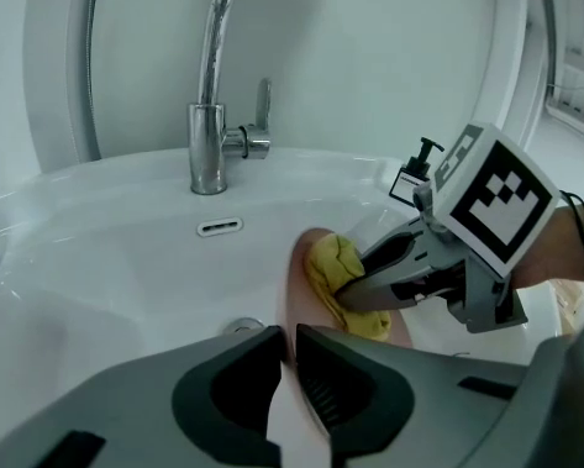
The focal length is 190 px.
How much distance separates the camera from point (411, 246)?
142 mm

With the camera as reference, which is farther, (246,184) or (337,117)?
(337,117)

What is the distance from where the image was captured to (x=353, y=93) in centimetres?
43.5

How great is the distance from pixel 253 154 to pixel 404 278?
8.40 inches

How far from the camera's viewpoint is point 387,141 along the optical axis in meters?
0.558

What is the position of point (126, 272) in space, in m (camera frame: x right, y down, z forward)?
(-0.196, 0.046, 0.175)

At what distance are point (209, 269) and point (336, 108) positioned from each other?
494 mm

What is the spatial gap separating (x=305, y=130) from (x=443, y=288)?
44.3 cm

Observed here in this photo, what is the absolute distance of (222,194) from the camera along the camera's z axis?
22.5 centimetres

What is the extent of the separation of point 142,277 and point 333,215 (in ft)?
0.927

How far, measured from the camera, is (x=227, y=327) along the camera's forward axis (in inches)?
9.02

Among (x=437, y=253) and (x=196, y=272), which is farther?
(x=196, y=272)

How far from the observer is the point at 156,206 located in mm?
183

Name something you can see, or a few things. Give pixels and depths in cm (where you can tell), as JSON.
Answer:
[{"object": "chrome faucet", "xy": [215, 63], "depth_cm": 13.8}, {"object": "plate", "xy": [294, 279]}, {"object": "white sink bowl", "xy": [110, 274]}, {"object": "cloth", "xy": [331, 263], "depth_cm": 17.3}]

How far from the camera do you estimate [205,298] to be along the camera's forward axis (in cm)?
23.5

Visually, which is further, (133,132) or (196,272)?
(133,132)

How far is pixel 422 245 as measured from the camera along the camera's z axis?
130mm

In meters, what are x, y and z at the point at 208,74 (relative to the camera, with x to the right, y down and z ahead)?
(-0.083, -0.161, 0.143)
